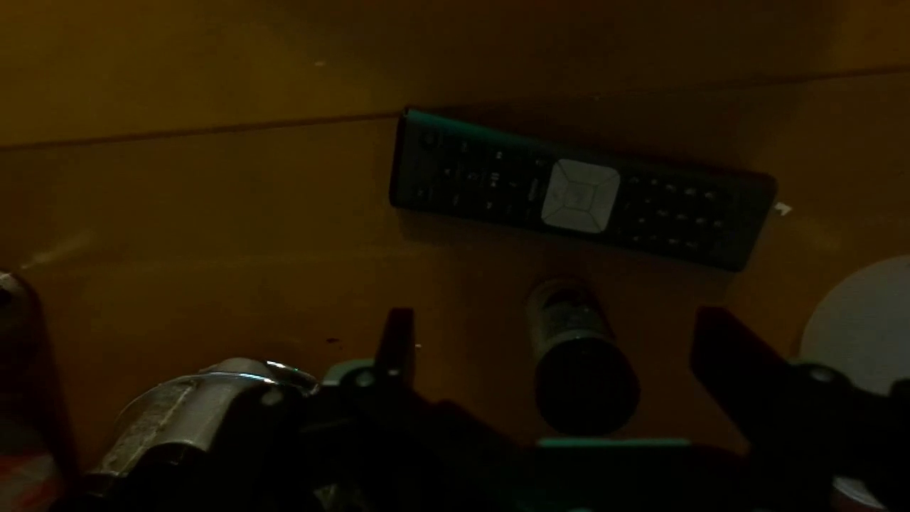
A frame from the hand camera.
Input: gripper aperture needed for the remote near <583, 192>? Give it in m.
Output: 0.044
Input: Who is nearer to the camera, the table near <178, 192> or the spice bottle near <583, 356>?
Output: spice bottle
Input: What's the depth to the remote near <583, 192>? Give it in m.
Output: 0.263
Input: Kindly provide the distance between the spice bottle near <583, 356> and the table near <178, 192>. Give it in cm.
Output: 24.4
